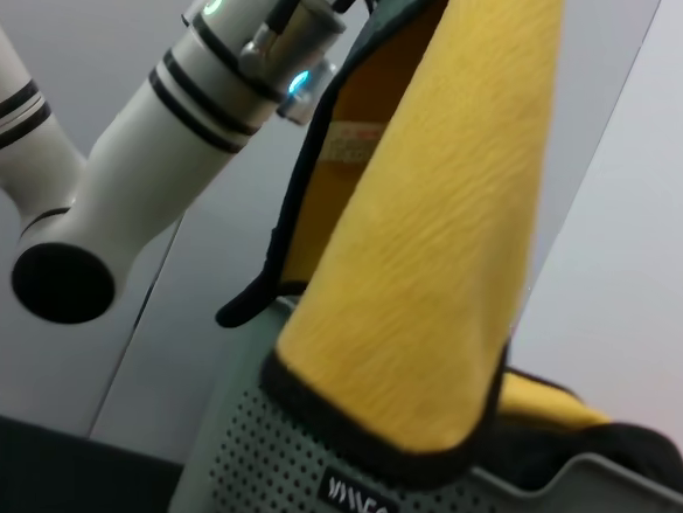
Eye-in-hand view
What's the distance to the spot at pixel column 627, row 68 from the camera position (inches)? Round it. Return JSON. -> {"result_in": 32}
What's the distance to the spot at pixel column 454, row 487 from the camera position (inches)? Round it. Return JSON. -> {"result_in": 15}
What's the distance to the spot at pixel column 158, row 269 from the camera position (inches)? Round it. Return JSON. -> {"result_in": 24}
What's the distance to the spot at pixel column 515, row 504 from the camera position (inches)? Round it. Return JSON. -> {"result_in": 15}
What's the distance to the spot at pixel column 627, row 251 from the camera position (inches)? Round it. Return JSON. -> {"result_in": 28}
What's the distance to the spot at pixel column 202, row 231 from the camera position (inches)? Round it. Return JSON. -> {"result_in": 25}
